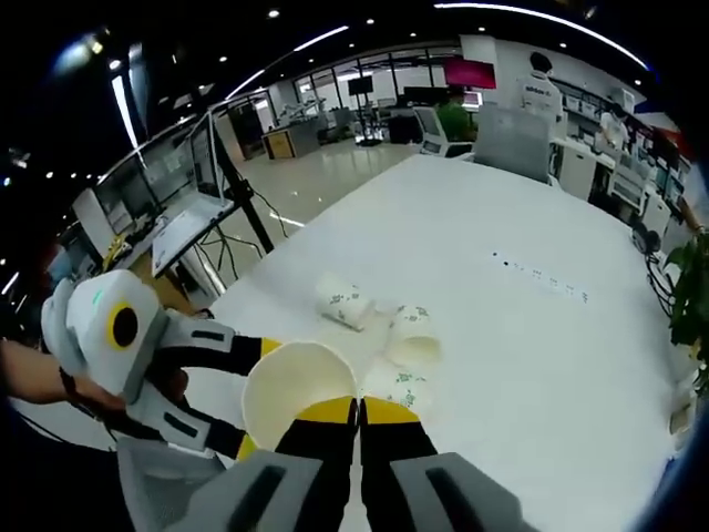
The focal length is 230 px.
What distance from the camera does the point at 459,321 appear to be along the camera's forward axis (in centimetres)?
34.2

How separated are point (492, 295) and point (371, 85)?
4.050 metres

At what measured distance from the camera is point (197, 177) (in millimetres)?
588

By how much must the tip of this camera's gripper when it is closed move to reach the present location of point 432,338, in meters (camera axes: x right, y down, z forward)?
(0.083, 0.013, 0.143)

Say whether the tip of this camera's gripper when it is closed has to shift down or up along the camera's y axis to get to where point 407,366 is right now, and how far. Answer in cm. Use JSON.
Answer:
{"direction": "down", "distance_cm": 6.2}

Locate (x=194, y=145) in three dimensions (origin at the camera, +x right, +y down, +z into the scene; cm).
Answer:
(-49.9, -42.5, 49.6)

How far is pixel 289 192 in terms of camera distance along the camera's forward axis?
2760mm

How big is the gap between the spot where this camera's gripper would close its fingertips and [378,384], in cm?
12.6

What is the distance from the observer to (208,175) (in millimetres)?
467

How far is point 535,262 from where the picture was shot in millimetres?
390

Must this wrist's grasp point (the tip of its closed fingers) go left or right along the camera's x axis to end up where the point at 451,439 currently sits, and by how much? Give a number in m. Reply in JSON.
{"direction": "right", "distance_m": 0.108}

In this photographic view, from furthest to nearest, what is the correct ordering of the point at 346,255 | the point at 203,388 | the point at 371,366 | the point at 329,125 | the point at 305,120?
1. the point at 329,125
2. the point at 305,120
3. the point at 346,255
4. the point at 203,388
5. the point at 371,366

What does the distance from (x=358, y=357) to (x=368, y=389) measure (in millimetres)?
96

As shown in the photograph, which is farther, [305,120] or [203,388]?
[305,120]

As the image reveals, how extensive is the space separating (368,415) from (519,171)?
1417 mm

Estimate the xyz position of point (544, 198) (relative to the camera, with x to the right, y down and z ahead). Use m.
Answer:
(0.640, -0.286, 0.558)

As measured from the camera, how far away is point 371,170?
2.750m

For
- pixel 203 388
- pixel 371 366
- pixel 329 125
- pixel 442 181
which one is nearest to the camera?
pixel 371 366

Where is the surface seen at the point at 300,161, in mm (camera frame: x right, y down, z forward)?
(-1016, -2248, 3797)

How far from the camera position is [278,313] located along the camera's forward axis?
0.426 meters

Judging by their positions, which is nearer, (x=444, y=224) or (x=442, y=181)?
(x=444, y=224)

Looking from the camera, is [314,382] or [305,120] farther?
[305,120]

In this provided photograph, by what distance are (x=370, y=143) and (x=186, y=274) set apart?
3.571m

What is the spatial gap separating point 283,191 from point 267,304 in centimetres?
283.1

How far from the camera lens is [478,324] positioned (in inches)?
13.05

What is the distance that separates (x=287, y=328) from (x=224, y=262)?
2.020 metres

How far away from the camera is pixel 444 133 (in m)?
1.563
